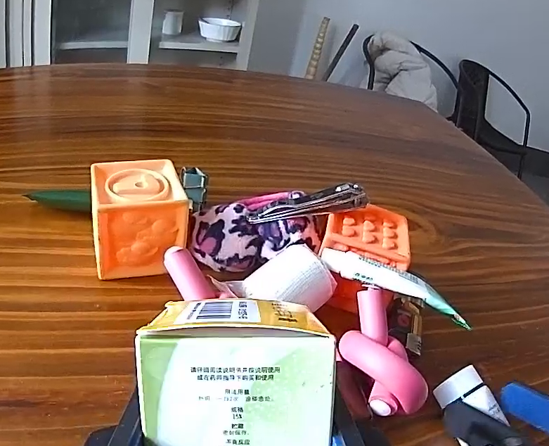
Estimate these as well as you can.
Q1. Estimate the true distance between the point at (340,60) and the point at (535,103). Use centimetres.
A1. roughly 164.9 cm

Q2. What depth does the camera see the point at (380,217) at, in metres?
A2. Its depth is about 0.280 m.

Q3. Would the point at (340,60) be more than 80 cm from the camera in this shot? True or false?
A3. true

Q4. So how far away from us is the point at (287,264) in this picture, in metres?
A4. Its depth is about 0.230 m.

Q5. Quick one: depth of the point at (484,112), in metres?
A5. Looks like 2.378 m.

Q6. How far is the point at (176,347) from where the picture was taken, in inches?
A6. 3.3 in.

